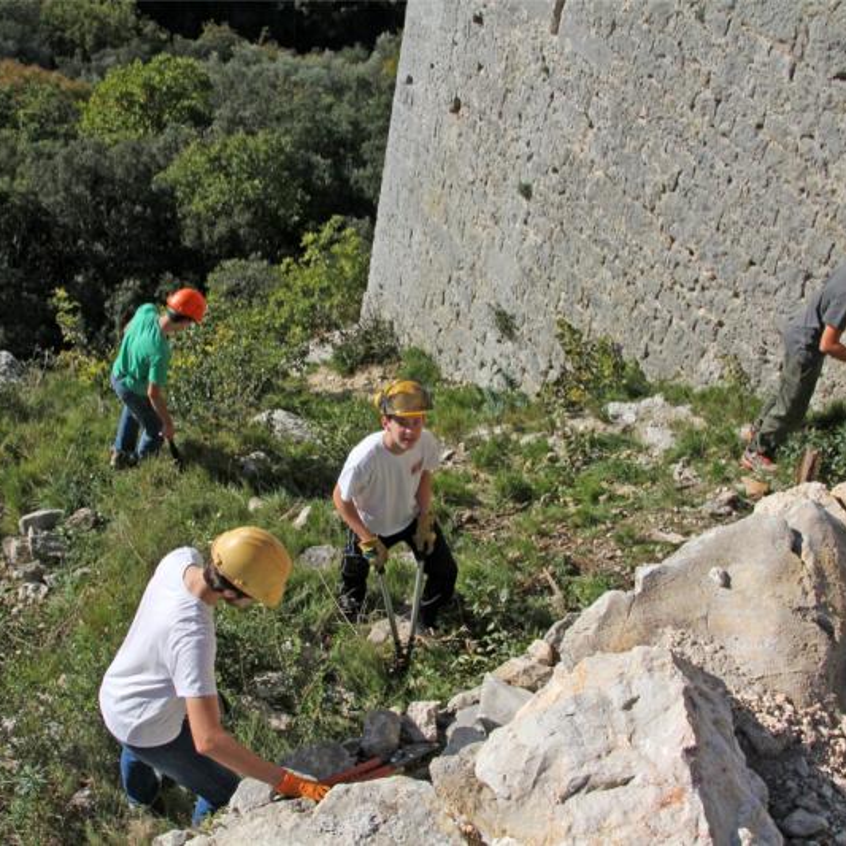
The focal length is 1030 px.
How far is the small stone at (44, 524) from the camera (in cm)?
604.5
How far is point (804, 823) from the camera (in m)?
2.82
